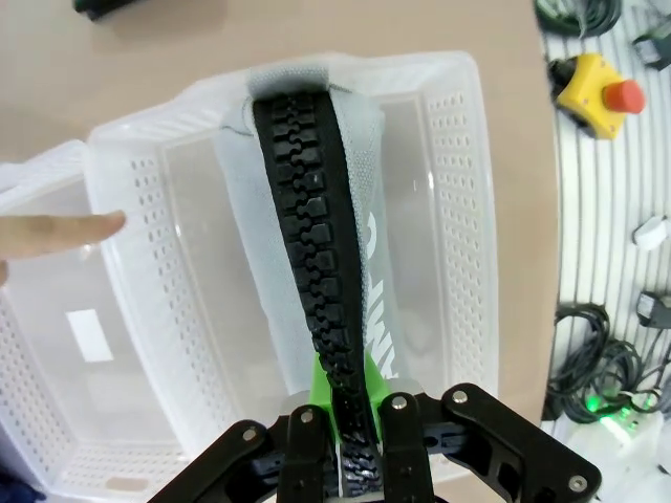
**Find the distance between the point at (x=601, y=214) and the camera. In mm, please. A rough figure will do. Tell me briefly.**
The point at (x=601, y=214) is at a depth of 409mm.

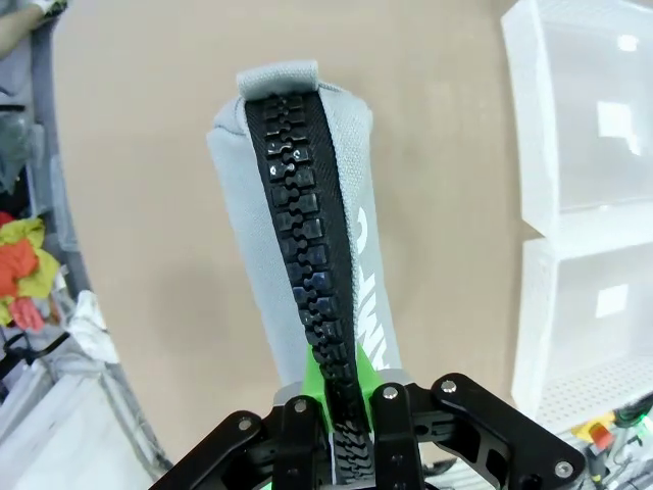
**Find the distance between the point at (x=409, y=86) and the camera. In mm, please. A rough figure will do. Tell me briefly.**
The point at (x=409, y=86) is at a depth of 283mm.

